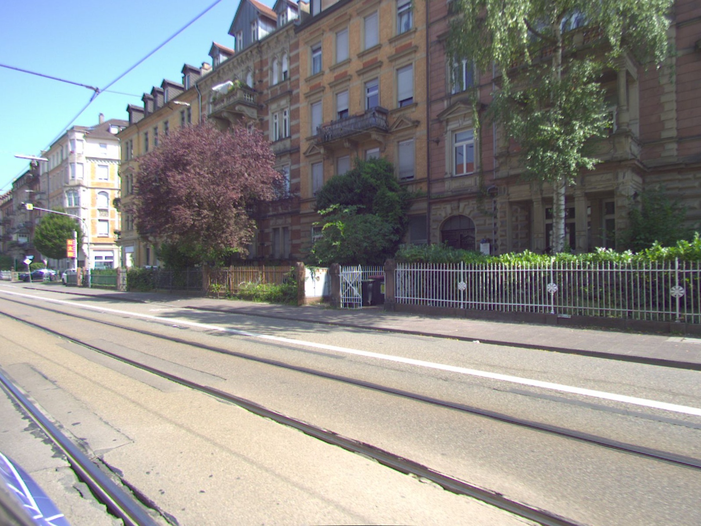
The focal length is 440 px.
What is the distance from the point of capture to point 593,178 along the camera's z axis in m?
13.2

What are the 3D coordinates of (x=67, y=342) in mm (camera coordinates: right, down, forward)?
(-5359, 1473, 8500)

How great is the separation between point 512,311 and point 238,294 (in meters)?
12.9

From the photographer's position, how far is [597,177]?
13.2 m

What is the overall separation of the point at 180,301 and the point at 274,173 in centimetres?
719

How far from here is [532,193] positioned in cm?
1461

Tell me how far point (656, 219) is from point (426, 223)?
9.63 metres

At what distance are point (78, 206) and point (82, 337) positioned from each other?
200 feet

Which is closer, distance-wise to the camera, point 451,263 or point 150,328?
point 150,328

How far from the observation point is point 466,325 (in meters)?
9.87

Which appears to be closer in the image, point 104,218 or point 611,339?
point 611,339

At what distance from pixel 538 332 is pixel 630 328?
1985 mm

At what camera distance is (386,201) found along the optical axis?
19662 millimetres

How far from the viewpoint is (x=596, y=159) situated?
1061cm

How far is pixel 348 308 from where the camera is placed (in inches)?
578

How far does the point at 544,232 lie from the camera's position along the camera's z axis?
14.5 metres

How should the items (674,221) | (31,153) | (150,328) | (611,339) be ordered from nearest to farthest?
1. (611,339)
2. (150,328)
3. (674,221)
4. (31,153)

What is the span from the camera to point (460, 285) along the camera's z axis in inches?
475

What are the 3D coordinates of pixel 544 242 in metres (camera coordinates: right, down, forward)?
(6.51, -0.68, 14.43)

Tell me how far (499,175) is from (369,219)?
5793 millimetres

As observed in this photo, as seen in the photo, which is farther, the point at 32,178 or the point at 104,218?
the point at 32,178

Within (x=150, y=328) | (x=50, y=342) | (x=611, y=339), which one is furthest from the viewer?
(x=150, y=328)

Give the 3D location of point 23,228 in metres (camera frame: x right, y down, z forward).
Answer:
(-59.39, -6.06, 81.67)
